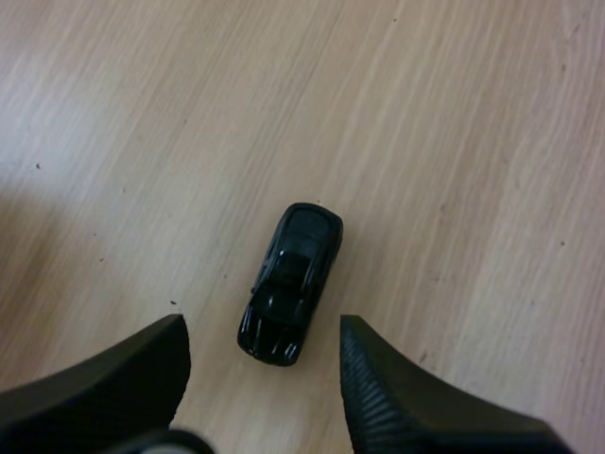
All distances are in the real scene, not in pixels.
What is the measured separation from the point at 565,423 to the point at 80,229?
232 mm

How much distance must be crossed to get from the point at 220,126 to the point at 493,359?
6.52 inches

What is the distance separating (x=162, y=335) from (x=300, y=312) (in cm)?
5.6

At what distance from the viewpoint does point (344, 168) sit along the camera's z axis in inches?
6.89

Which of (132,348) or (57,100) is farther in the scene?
(57,100)

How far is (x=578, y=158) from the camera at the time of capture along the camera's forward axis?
0.548ft

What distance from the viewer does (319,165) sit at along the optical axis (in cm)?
17.6

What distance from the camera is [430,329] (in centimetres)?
15.7

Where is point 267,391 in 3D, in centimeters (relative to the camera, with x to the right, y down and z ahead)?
(-1.6, 6.9, 15.8)

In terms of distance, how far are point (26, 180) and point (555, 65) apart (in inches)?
10.70

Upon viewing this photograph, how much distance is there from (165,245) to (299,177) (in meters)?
0.07

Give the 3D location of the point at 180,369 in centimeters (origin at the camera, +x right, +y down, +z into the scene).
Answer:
(-4.0, 4.5, 11.8)

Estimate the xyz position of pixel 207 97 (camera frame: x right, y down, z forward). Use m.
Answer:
(-0.050, -0.069, 0.189)

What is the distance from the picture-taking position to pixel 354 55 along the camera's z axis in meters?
0.19

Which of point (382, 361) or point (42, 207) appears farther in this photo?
point (42, 207)

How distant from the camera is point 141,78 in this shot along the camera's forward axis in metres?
0.20

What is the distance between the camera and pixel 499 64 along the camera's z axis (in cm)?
17.9

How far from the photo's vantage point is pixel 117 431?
0.272 ft

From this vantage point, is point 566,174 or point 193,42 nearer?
point 566,174

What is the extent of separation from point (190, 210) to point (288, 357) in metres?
0.08

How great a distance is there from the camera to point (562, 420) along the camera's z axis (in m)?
0.15

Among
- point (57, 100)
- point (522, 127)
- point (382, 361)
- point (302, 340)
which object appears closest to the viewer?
point (382, 361)

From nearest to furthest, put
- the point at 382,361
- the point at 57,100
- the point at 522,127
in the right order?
the point at 382,361
the point at 522,127
the point at 57,100
